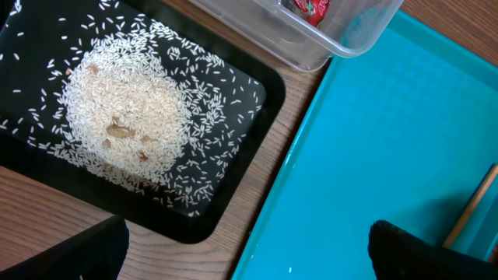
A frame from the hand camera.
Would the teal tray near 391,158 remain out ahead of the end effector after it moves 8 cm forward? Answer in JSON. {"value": true}
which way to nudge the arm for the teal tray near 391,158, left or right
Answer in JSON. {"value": "right"}
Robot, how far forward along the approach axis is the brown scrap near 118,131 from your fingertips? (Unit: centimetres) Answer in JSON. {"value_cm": 15.9}
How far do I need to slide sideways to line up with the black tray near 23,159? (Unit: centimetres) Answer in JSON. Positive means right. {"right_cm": -21.3}
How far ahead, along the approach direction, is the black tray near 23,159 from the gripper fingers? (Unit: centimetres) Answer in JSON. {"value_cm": 13.3}
